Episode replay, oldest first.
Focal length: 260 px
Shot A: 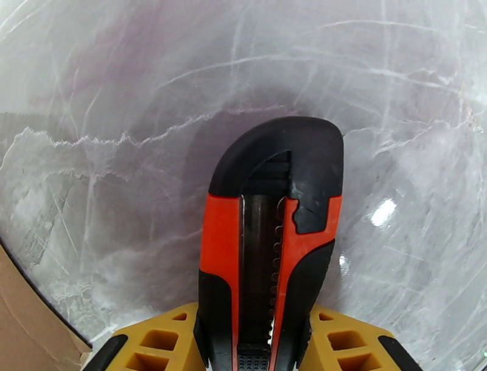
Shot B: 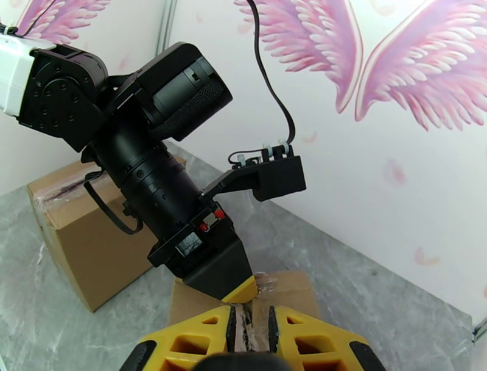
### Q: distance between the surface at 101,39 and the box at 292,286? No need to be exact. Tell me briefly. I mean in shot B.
approx 752 millimeters

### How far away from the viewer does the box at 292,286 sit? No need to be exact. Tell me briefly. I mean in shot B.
Approximately 225 millimeters.

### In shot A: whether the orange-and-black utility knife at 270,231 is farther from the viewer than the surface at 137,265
no

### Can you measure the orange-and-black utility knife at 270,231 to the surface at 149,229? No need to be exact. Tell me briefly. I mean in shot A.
Estimated: 46 millimeters.

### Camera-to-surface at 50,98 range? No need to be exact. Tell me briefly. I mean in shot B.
120 millimeters, roughly.

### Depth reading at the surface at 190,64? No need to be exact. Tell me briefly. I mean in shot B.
I'd say 164 millimeters.

